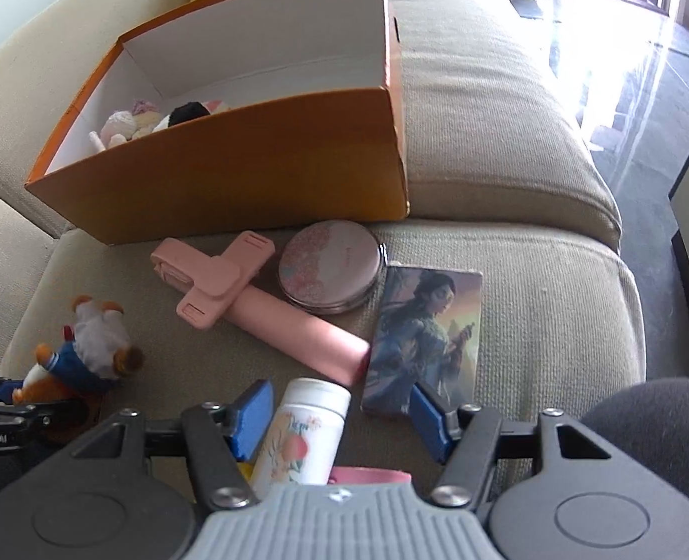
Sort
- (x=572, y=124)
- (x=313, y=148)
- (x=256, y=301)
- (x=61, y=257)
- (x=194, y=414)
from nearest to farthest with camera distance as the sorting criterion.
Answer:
(x=194, y=414)
(x=313, y=148)
(x=256, y=301)
(x=572, y=124)
(x=61, y=257)

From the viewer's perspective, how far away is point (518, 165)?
0.892 feet

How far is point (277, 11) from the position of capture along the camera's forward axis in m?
0.284

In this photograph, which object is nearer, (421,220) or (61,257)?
(421,220)

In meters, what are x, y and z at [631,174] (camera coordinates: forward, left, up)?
(0.707, -0.707, 0.272)

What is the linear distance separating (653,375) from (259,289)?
2.215ft

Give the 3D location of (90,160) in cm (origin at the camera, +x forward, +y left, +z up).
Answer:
(20.2, 16.8, 8.2)

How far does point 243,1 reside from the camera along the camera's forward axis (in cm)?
27.2

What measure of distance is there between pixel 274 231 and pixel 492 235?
16.3cm

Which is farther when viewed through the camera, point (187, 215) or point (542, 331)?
point (187, 215)

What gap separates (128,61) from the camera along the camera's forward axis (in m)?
0.320

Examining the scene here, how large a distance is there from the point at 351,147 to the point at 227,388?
0.543 ft

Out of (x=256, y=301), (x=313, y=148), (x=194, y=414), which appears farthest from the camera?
(x=256, y=301)

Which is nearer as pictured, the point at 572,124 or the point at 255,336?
the point at 255,336

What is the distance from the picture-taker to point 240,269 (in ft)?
0.740

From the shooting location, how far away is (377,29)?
29.6 centimetres

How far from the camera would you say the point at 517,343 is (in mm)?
210

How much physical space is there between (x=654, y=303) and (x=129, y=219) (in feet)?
2.735

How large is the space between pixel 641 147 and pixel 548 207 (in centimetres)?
86.3

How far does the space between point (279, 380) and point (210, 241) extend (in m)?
0.136

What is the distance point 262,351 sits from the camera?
0.237 m

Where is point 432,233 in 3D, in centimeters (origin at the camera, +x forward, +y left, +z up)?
(26.6, -6.3, 3.3)

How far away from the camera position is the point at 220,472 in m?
0.062
